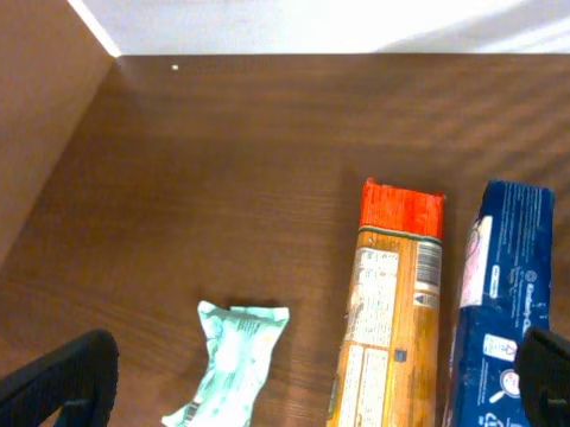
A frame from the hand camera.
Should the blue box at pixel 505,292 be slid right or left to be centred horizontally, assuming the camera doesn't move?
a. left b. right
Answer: a. left
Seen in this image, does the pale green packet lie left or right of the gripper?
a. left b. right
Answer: a. left
